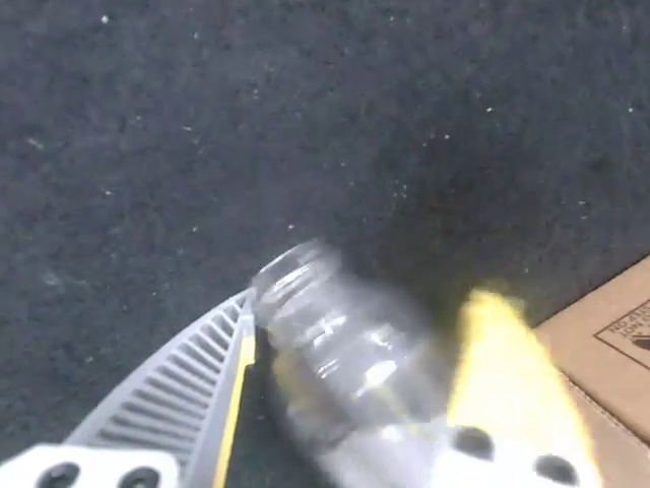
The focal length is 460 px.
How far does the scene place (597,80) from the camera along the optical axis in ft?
0.418

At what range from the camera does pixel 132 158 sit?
0.109 metres

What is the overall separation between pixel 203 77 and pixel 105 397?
3.46 inches

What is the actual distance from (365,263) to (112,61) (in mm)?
80

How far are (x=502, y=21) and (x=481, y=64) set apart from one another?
11mm

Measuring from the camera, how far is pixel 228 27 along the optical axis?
10.5 centimetres

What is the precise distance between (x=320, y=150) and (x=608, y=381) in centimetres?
9.5

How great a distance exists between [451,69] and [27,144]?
10.3cm

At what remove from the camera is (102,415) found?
0.082 metres

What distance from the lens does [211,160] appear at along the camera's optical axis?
0.113 metres

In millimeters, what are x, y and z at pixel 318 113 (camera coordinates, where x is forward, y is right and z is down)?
(115, 1, -31)

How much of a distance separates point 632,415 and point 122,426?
0.112 meters

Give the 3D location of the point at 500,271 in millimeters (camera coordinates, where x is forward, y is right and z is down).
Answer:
(139, 56, 10)

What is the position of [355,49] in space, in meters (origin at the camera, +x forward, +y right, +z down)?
(0.112, 0.010, -0.046)

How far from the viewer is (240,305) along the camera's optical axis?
11.9 cm

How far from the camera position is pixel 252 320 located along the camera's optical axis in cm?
11.4

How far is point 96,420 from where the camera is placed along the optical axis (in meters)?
0.080

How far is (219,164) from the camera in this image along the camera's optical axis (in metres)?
0.114
